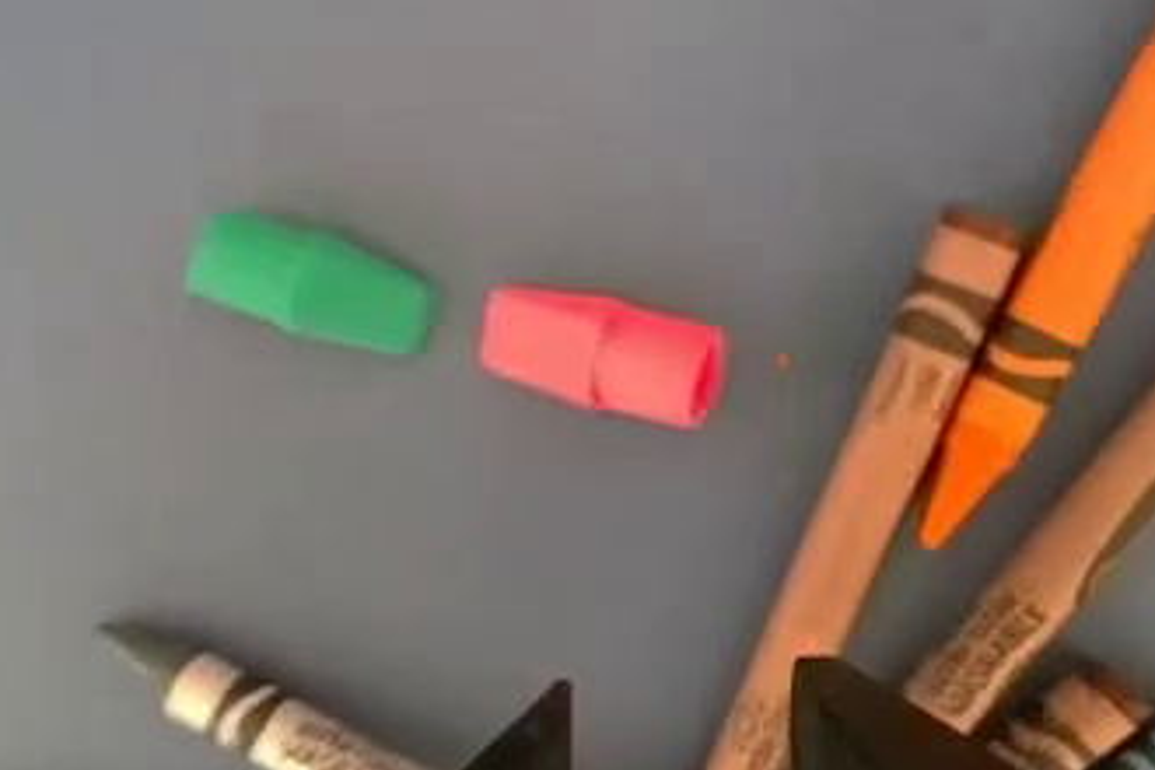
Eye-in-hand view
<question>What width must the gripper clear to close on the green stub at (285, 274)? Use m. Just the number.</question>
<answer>0.011</answer>
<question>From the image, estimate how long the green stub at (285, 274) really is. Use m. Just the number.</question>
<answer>0.025</answer>
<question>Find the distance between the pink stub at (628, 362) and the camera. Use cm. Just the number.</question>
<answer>11.4</answer>
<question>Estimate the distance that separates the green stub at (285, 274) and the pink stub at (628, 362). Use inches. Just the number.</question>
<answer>1.4</answer>
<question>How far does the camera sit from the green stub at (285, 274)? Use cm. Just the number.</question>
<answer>11.5</answer>
